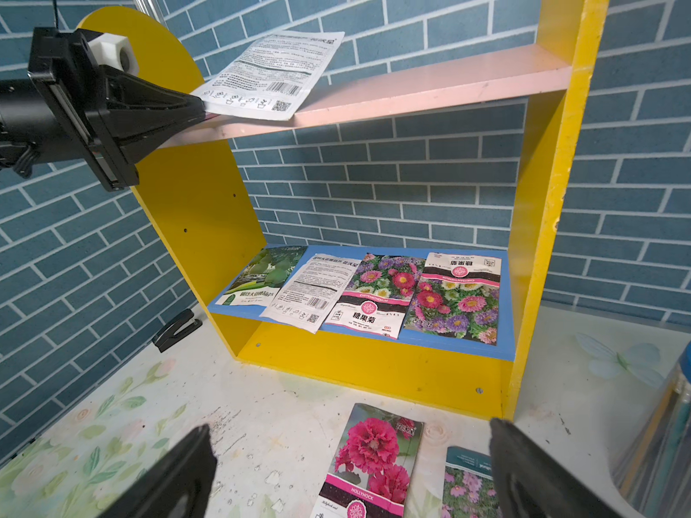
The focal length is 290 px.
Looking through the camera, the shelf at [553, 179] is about 0.229 m away.
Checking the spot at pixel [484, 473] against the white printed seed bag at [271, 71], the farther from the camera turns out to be the spot at pixel [484, 473].
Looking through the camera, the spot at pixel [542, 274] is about 0.272 m away.
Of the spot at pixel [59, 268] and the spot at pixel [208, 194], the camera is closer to the spot at pixel [208, 194].
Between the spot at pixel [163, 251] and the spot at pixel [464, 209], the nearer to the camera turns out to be the spot at pixel [464, 209].
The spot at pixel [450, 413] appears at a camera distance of 0.438 m.
